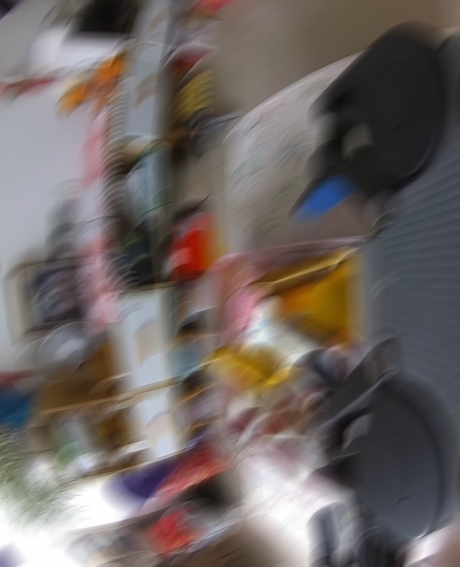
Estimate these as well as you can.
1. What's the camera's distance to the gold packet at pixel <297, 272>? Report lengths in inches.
About 8.1 in.
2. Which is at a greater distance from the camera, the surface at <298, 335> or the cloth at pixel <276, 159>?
The cloth at pixel <276, 159>.
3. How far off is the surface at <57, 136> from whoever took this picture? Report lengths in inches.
About 32.1 in.
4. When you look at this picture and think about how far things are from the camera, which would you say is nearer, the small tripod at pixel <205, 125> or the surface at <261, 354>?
The surface at <261, 354>.
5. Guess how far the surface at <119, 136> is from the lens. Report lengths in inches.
About 29.3 in.
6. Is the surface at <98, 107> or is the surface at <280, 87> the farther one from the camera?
The surface at <98, 107>.
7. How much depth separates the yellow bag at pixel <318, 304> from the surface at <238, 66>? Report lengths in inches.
About 21.8 in.
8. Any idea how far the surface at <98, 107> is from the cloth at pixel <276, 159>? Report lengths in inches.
About 42.7 in.
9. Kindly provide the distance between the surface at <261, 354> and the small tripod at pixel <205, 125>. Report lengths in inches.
About 33.7 in.
